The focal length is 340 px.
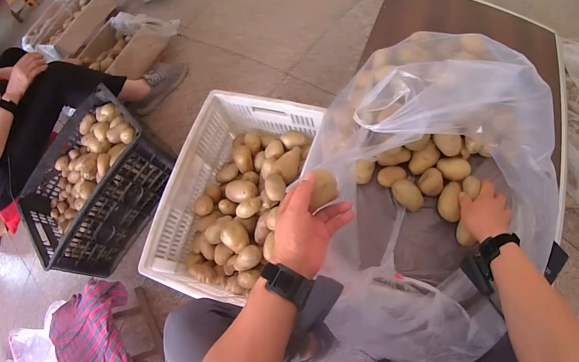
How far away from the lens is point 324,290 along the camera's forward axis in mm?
389

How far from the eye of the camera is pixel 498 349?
385 millimetres

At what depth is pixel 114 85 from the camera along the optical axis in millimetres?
972

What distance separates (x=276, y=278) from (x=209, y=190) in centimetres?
54.4

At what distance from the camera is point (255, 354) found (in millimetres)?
348

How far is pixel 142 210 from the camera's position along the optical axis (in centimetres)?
99.7

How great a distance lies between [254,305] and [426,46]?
2.125 feet

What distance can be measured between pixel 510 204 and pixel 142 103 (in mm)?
1171

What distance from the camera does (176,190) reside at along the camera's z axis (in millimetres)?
762

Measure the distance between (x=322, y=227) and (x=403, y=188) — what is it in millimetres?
202

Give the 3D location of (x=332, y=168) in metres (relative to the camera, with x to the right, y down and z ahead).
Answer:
(0.077, -0.023, 0.604)

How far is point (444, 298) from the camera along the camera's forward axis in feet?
1.672

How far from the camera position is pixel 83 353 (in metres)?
0.681

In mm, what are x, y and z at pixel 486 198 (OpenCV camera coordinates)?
(343, 18, 517)

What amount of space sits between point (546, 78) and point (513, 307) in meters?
0.697

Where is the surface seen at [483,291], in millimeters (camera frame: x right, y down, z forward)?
(297, 161, 431)

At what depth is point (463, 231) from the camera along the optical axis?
0.533 metres

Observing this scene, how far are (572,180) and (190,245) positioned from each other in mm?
1137

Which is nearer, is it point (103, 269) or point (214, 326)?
point (214, 326)
